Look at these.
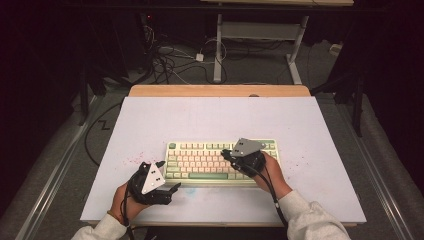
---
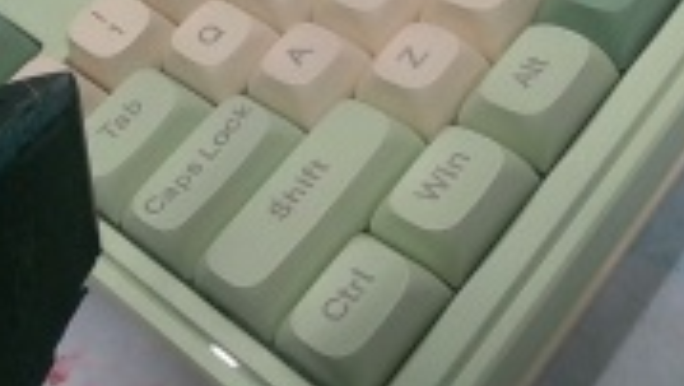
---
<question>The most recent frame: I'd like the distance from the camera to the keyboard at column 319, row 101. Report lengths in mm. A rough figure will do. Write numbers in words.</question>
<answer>One hundred forty-four millimetres.</answer>
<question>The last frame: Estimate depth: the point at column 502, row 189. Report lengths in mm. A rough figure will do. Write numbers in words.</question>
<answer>One hundred twenty-six millimetres.</answer>
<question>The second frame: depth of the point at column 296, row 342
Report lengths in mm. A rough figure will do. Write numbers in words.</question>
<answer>One hundred twenty-one millimetres.</answer>
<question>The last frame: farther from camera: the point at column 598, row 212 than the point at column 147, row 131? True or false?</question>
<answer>False.</answer>
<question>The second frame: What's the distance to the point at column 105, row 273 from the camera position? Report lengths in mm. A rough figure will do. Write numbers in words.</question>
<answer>One hundred forty-three millimetres.</answer>
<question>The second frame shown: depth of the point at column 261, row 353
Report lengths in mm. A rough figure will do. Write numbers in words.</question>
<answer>One hundred twenty-seven millimetres.</answer>
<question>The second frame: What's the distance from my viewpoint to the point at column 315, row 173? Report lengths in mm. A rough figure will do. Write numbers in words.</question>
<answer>One hundred thirty-four millimetres.</answer>
